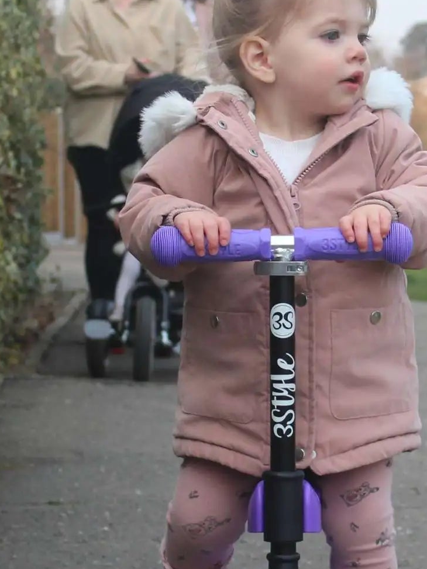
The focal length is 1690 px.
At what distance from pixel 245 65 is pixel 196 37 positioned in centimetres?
585

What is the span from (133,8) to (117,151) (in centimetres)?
125

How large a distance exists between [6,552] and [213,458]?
1.84 meters

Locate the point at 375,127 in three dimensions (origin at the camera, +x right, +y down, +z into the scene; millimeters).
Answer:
(350, -339, 3660)

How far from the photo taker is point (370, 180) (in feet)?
11.9

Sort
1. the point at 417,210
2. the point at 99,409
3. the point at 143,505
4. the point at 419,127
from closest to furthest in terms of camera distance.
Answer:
the point at 417,210 → the point at 143,505 → the point at 99,409 → the point at 419,127

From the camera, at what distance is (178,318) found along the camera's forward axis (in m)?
9.33

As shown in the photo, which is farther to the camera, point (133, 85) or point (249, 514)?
point (133, 85)

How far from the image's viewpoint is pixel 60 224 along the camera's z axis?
30.5 meters

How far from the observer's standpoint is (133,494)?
6128mm

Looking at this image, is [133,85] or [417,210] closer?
[417,210]

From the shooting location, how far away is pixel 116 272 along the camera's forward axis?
921 centimetres

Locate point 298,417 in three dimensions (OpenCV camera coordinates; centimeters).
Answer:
(17, 27, 349)

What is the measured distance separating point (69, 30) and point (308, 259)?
253 inches

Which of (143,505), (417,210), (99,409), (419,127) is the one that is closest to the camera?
(417,210)

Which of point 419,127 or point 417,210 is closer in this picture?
point 417,210

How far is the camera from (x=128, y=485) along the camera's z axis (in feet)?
20.7

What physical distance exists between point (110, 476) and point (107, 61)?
11.9 ft

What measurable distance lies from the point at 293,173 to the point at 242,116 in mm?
167

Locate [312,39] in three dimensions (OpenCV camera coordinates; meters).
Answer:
(0.21, -0.52, 3.61)

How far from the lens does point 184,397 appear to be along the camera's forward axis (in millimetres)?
3598

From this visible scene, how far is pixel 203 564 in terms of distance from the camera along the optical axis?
3633 mm

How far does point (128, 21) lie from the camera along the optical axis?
31.1ft
